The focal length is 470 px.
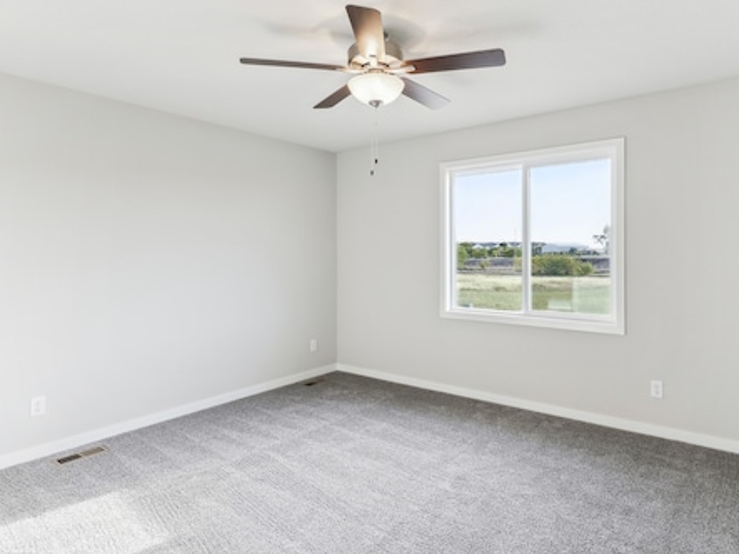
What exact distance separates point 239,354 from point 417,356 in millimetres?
1696

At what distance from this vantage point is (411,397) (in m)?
4.40

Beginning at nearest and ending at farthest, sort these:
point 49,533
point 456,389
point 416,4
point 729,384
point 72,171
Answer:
point 416,4
point 49,533
point 729,384
point 72,171
point 456,389

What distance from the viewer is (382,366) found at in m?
5.05

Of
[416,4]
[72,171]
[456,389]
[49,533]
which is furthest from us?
[456,389]

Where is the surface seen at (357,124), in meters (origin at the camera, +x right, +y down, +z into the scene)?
(-0.09, -1.36, 4.17)

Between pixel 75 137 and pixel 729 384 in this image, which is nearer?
pixel 729 384

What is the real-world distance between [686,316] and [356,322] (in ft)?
10.5

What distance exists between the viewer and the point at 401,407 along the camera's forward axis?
4125 mm

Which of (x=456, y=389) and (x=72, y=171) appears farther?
(x=456, y=389)

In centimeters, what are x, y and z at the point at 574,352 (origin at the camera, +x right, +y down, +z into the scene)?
(166, 60, 366)

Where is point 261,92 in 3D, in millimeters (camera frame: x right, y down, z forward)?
(-757, -1324, 3411)

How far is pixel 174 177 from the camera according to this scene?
159 inches

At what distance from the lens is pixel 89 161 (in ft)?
11.7

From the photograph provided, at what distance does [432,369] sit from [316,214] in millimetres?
2063

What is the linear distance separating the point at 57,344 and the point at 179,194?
141cm

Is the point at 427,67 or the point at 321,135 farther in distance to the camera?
the point at 321,135

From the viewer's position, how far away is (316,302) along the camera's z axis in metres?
5.24

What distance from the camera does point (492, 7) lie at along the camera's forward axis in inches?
83.0

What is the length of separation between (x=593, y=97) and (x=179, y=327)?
3.76 m

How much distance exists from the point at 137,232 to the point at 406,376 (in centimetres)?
275

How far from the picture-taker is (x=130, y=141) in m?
3.78

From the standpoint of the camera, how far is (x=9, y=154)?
324 cm
